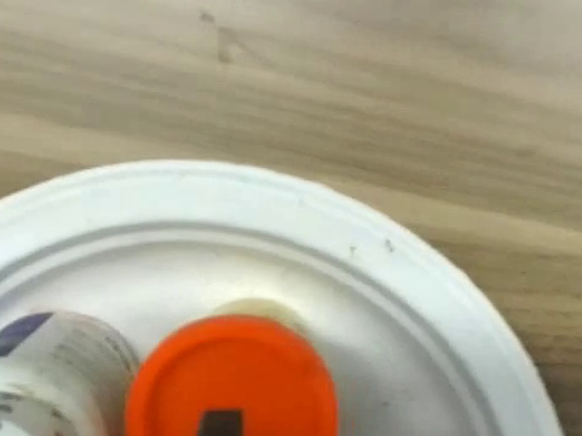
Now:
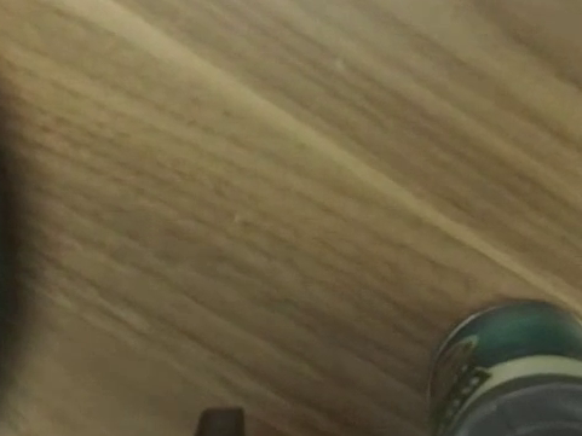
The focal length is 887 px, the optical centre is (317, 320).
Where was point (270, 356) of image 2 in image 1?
out of view
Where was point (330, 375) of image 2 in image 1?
out of view
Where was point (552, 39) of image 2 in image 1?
out of view
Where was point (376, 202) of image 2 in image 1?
out of view
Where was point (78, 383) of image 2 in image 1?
out of view
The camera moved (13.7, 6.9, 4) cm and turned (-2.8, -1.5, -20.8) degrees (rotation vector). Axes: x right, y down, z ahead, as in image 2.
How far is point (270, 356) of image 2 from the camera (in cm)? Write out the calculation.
Match in image 1: out of view, so can't triangulate
Depth ≈ 23.0 cm
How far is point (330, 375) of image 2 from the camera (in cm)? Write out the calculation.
Match in image 1: out of view, so can't triangulate
Depth ≈ 22.9 cm
